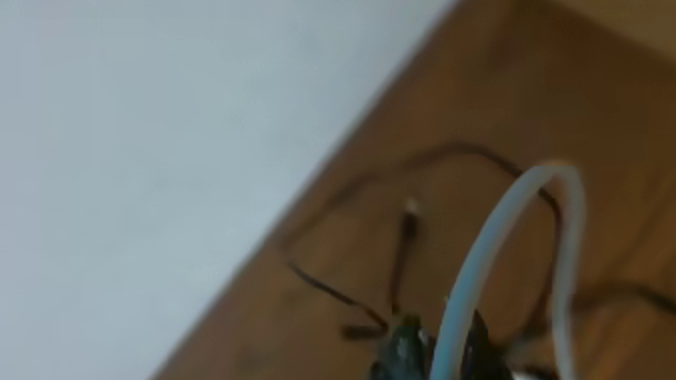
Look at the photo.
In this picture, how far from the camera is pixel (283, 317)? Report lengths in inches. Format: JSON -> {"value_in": 25.9}
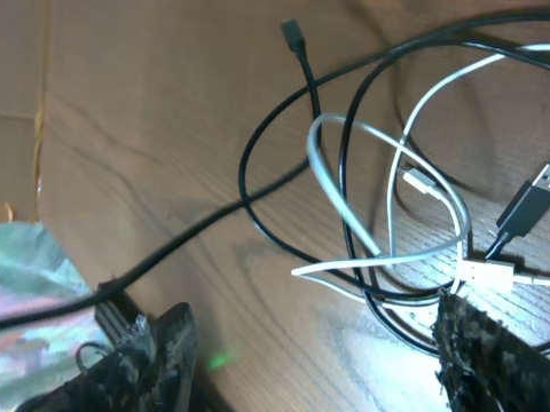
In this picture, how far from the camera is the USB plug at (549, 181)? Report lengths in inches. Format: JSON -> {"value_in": 6.7}
